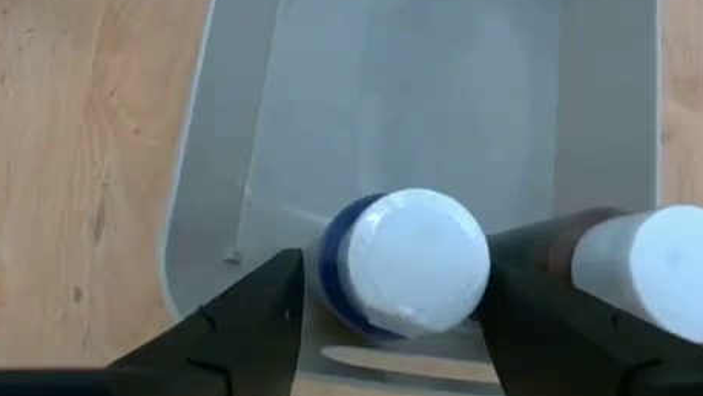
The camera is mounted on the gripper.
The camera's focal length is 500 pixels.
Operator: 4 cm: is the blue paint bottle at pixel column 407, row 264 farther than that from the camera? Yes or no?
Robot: Yes
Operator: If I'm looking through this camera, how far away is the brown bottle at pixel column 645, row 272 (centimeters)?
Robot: 9.6 cm
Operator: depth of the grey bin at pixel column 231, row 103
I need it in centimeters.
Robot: 15.9 cm
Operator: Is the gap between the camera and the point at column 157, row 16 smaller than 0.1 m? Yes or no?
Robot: No
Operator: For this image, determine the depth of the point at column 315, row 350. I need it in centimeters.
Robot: 11.5 cm
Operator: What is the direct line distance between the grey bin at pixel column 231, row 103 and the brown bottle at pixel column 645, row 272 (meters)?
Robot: 0.123 m
